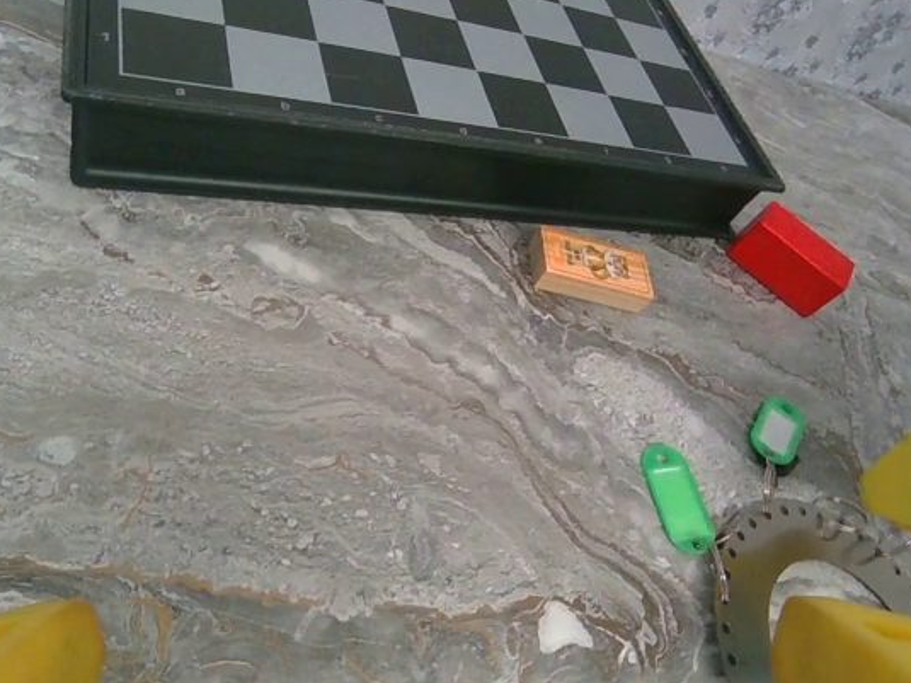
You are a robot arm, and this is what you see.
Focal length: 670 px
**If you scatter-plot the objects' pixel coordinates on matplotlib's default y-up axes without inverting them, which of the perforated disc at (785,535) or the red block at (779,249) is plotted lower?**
the red block

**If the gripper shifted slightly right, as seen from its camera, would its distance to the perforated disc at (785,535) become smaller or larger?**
smaller

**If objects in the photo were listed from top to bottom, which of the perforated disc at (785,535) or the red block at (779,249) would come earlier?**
the red block

